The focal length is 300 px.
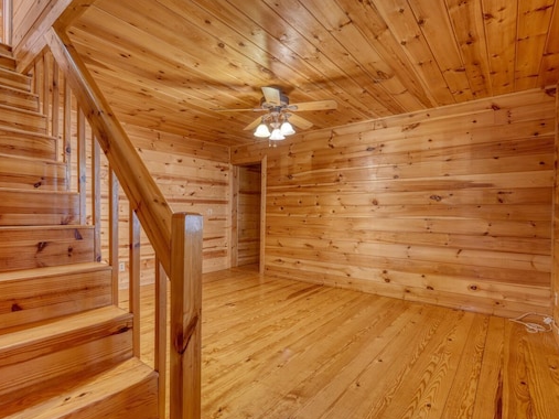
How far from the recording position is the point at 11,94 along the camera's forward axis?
7.74ft

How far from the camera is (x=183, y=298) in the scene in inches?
36.3

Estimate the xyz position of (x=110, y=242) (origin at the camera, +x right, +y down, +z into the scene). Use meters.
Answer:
(-0.80, 0.16, 1.38)

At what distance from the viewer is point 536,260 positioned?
2.96 meters

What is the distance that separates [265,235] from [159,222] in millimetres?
4058

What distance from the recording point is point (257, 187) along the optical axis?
627 cm

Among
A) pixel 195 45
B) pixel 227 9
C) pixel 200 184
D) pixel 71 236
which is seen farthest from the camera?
pixel 200 184

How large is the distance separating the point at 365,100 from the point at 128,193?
2.87 m

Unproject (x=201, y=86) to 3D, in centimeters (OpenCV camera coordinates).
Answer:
(-76, -119, 290)

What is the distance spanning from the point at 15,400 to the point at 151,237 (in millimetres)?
742

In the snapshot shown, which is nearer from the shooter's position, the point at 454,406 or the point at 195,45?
the point at 454,406

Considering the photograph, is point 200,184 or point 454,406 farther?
point 200,184

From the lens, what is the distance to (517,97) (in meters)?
3.10

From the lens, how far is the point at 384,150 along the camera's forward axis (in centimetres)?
388

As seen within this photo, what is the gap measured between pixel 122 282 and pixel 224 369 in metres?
2.55

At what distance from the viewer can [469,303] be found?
327 centimetres

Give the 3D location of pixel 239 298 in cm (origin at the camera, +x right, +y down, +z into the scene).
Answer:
(-49, 109, 359)

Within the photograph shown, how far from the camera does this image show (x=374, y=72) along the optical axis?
2.64 metres

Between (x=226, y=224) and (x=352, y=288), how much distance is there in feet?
8.22

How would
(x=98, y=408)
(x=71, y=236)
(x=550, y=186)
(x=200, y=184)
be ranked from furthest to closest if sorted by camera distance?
(x=200, y=184) → (x=550, y=186) → (x=71, y=236) → (x=98, y=408)

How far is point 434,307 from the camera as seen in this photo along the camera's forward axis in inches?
134

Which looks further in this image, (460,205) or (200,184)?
(200,184)

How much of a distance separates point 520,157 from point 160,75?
3.58 meters
